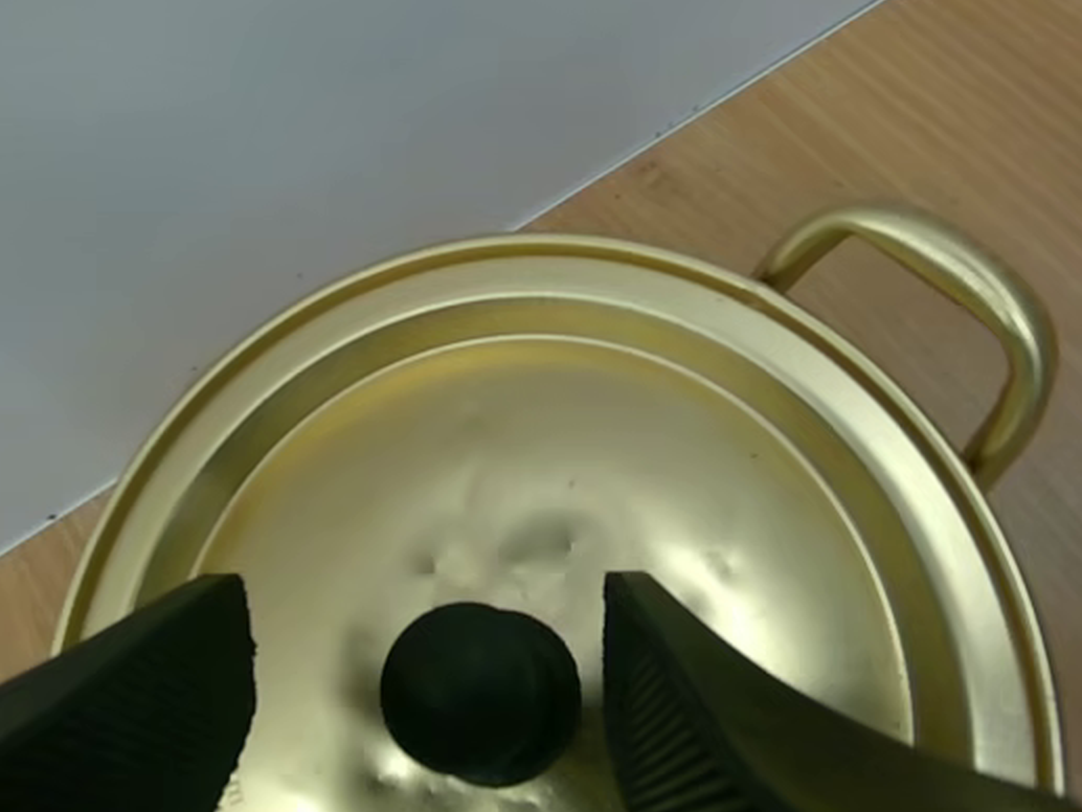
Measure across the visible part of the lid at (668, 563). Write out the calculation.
Real size ~ 17.2 cm
Edge pixels: (67, 609), (1002, 538)
Size in the image = sqrt((1002 - 67)**2 + (609 - 538)**2) = 938 px
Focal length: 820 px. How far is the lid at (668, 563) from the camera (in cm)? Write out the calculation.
Depth = focal length * real size / size in the image = 820 * 17.2 / 938 = 15.0 cm
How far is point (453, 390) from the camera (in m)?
0.164
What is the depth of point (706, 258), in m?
0.243
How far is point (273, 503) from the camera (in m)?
0.163
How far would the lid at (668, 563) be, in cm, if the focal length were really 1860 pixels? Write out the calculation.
Depth = focal length * real size / size in the image = 1860 * 17.2 / 938 = 34.1 cm
